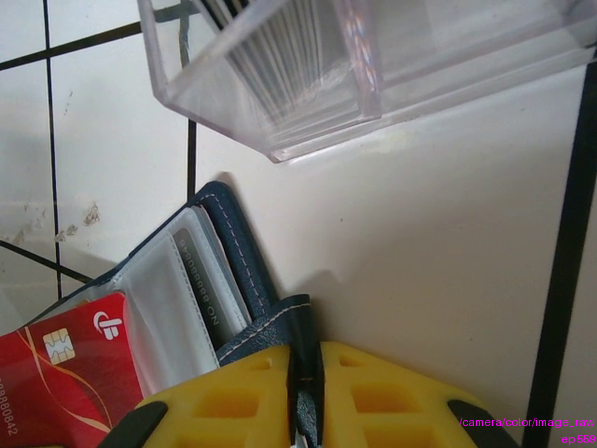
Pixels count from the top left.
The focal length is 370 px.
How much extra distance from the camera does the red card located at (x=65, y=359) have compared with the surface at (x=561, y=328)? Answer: The red card located at (x=65, y=359) sits deeper in the scene than the surface at (x=561, y=328), by 6.3 cm.
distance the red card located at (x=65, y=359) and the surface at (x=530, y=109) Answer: Measured point to point, the red card located at (x=65, y=359) and the surface at (x=530, y=109) are 15.4 cm apart.
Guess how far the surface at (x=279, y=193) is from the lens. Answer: The surface at (x=279, y=193) lies at roughly 9.8 cm from the camera.
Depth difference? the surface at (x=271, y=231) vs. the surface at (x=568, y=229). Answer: The distance from the camera to the surface at (x=271, y=231) minus the distance to the surface at (x=568, y=229) comes out to 3.8 cm.
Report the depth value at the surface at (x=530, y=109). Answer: The surface at (x=530, y=109) has a depth from the camera of 6.5 cm.
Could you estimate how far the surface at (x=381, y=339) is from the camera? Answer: The surface at (x=381, y=339) is at a depth of 8.5 cm.
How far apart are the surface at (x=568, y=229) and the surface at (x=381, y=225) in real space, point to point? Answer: The segment joining the surface at (x=568, y=229) and the surface at (x=381, y=225) has a length of 3.4 cm.
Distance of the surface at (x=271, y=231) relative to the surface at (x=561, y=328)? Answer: distance from the surface at (x=561, y=328) to the surface at (x=271, y=231) is roughly 6.7 cm
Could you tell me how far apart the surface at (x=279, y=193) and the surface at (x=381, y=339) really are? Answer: In the real scene, the surface at (x=279, y=193) and the surface at (x=381, y=339) are separated by 4.4 cm, point to point.
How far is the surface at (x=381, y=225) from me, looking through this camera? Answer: The distance from the camera to the surface at (x=381, y=225) is 8.3 cm.
